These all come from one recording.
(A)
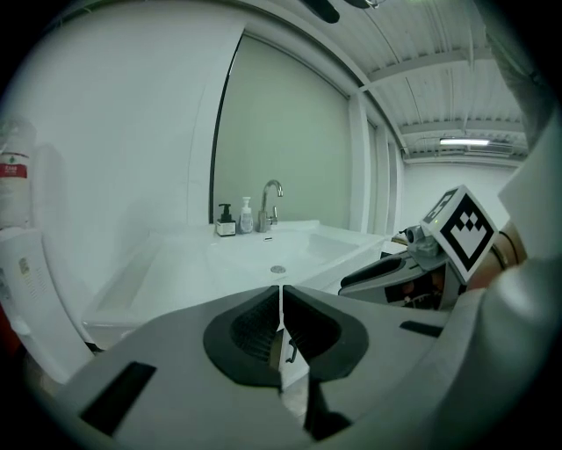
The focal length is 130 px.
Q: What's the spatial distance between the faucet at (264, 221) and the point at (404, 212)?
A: The distance is about 14 feet.
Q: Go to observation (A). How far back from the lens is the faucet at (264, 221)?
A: Roughly 2 feet.
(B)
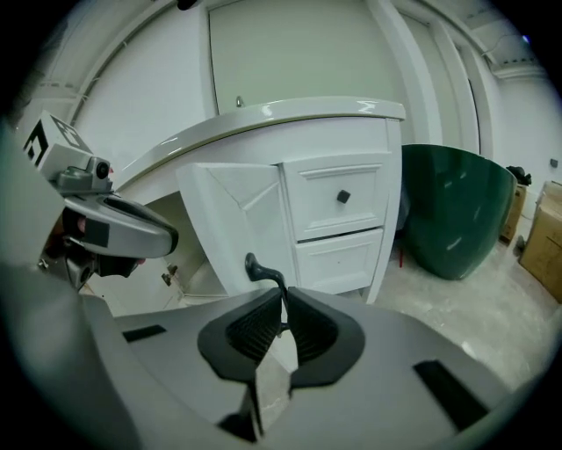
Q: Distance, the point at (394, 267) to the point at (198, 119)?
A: It's about 5 feet.
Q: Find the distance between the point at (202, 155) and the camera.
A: Its depth is about 1 foot.
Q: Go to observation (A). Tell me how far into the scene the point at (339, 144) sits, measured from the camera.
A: It's 4 feet away.
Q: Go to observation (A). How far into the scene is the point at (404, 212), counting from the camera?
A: Approximately 10 feet.
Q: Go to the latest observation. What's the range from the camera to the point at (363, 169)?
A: I'd say 1 foot.
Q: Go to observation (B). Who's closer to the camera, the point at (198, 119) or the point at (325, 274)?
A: The point at (325, 274) is in front.
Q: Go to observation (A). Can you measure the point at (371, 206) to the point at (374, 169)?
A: Best guess: 2 feet.
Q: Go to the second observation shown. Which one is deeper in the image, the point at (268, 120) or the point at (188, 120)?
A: The point at (188, 120), by depth.
